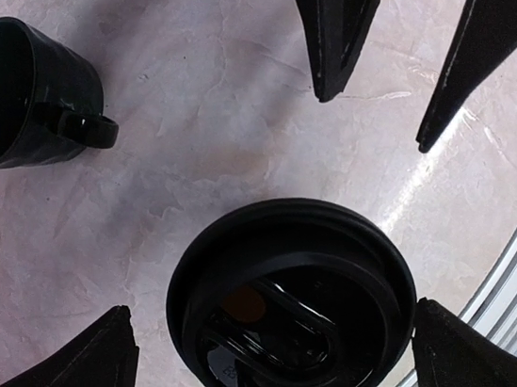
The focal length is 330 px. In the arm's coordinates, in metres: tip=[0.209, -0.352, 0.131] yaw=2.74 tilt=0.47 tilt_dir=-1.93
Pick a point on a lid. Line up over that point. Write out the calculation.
Lid: pixel (292, 298)
Spot straight below the gripper: (273, 321)
Gap right in the picture ~ 0.006 m
Gap up in the picture ~ 0.010 m
Picture right, in the arm's axes = (cos(yaw), sin(yaw)) = (cos(2.74), sin(2.74)) = (-0.920, 0.391)
Picture up, in the arm's axes = (-sin(yaw), cos(yaw)) = (-0.391, -0.920)
Move = gap right * picture right + gap up * picture up = 0.006 * (-0.920, 0.391) + 0.010 * (-0.391, -0.920) = (-0.009, -0.007) m
Target = tip + move = (0.209, -0.352) + (-0.009, -0.007) = (0.200, -0.359) m
Distance to move = sqrt((-0.009)**2 + (-0.007)**2) = 0.011 m
Already lined up (within 0.02 m)? 0.011 < 0.02, so yes
